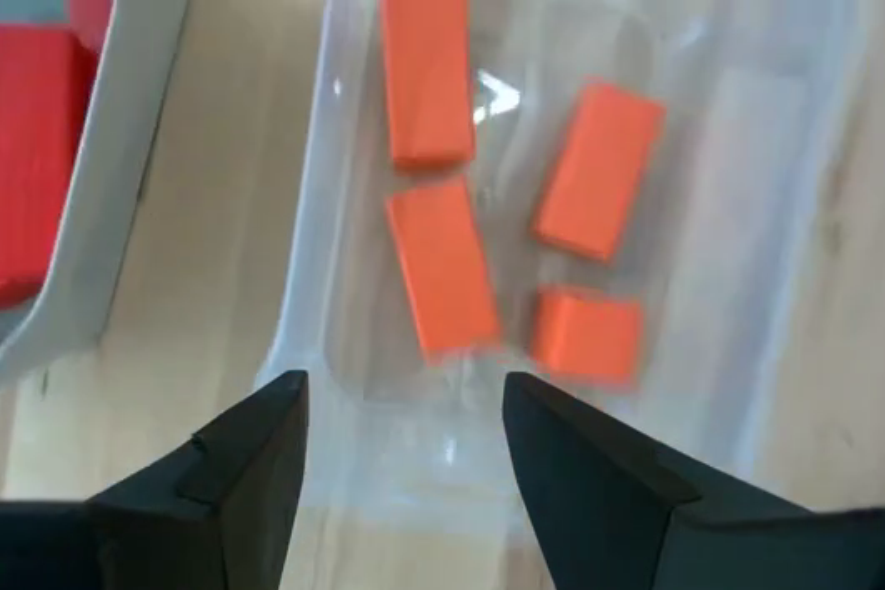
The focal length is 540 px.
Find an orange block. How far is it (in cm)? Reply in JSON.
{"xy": [617, 125], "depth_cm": 19.4}
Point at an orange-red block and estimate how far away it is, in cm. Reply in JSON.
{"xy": [439, 130], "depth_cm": 18.7}
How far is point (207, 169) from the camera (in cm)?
22.1
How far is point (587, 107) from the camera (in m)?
0.195
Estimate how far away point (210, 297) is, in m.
0.225
